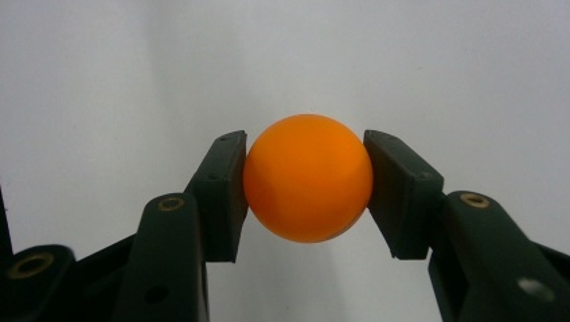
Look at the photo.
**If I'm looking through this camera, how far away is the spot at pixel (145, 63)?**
~225 mm

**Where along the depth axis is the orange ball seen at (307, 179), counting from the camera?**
~87 mm

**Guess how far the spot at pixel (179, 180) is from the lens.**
~214 mm

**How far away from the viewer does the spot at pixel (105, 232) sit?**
~215 mm

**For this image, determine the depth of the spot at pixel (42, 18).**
~238 mm

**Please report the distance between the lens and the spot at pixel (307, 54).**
~215 mm

